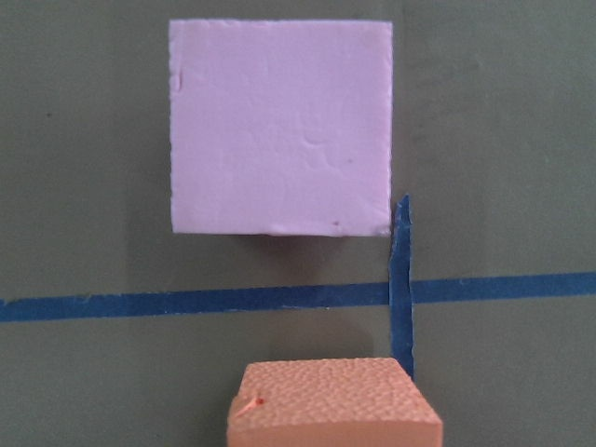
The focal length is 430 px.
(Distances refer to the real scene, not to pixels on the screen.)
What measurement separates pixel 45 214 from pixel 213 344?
0.289 feet

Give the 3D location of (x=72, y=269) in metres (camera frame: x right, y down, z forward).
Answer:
(-0.094, 0.018, 0.180)

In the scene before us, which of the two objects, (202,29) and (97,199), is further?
(97,199)

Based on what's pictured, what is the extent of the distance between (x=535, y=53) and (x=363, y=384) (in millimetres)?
149

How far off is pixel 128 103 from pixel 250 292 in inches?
3.65

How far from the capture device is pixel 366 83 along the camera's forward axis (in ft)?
0.388

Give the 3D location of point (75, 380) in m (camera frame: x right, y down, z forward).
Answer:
(-0.094, 0.065, 0.182)

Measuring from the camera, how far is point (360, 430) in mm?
116

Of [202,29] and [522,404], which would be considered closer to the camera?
[202,29]

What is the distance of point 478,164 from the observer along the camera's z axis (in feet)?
0.588

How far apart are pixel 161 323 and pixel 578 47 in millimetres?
207

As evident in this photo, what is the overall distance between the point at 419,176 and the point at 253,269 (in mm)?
79

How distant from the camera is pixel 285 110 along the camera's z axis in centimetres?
11.9

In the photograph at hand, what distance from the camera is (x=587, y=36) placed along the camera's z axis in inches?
6.96

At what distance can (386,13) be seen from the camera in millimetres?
176

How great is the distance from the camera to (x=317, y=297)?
0.180m

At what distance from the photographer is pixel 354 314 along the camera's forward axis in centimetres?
18.1

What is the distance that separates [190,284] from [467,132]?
5.17 inches

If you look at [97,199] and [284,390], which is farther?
[97,199]

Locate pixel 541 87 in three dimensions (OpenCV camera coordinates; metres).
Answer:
(0.100, -0.057, 0.178)

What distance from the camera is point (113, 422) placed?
0.183 m
